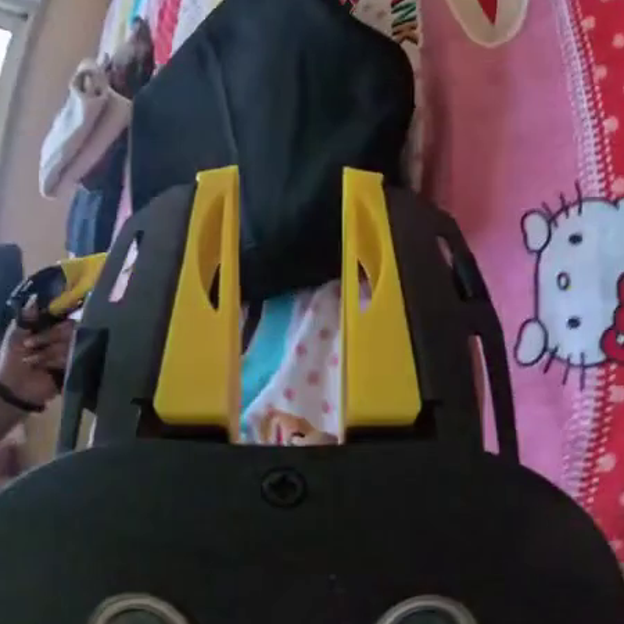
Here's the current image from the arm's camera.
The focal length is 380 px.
Could you check which is nearer to the camera, the point at (501,24) or the point at (11,197)? Reply in plain English. -> the point at (501,24)
Determine whether the point at (21,68) is positioned farther from the camera than the point at (577,57). True or false? -> True.
Can you tell how far the point at (534,3) is from the camera, in cm? Reply in plain English. -> The point at (534,3) sits about 14.9cm away.
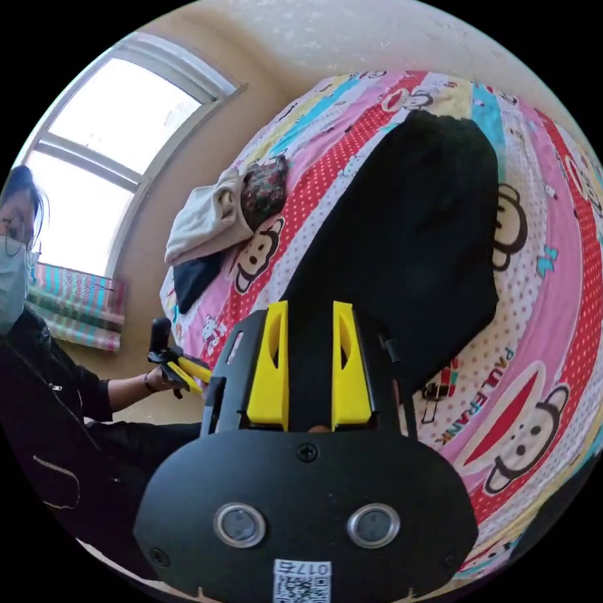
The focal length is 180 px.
Could you check which is nearer to the camera, the point at (249,439) or the point at (309,235)? Reply in plain English. -> the point at (249,439)
Determine whether the point at (145,294) is positioned farther from the camera than the point at (467,302). True or false? -> True.
Can you tell how far the point at (376,377) is from the camera, in cm? Reply in plain English. -> The point at (376,377) sits about 6.9cm away.
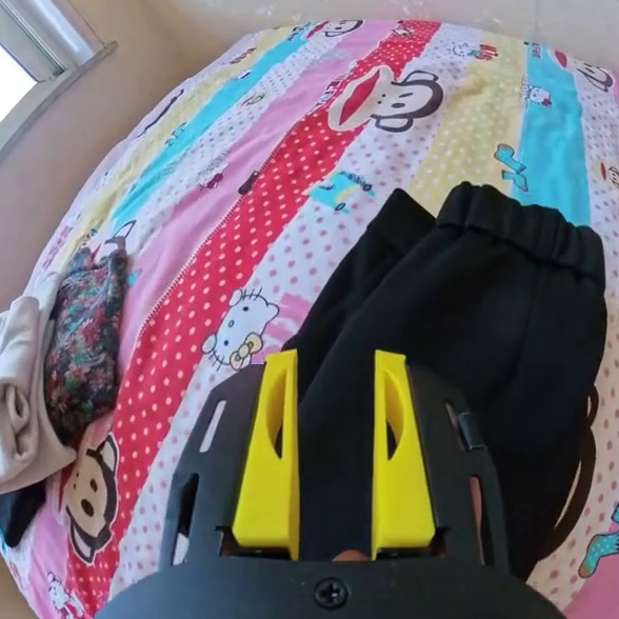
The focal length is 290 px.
Could you check which is nearer to the camera, the point at (103,327) or the point at (199,186)? Reply in plain English. -> the point at (103,327)
Can you tell how far the point at (522,192) is from the camera, in cm? Reply in plain English. -> The point at (522,192) sits about 23.5cm away.
